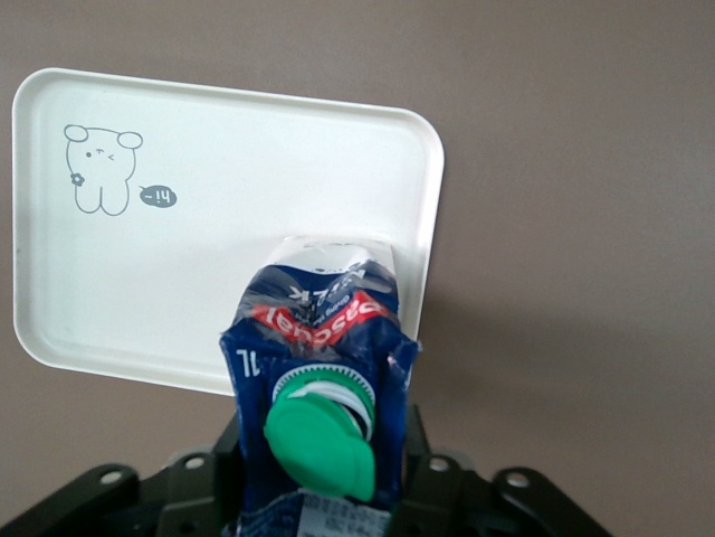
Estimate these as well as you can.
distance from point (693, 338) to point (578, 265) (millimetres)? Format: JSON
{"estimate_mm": 99}
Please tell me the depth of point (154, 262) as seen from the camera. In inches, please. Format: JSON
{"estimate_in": 12.7}
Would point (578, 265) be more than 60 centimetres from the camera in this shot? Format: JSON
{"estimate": false}
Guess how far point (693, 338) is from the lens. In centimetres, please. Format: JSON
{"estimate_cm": 30.7}
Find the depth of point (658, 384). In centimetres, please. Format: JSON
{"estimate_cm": 31.3}
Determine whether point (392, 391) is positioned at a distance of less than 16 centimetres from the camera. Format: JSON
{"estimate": true}
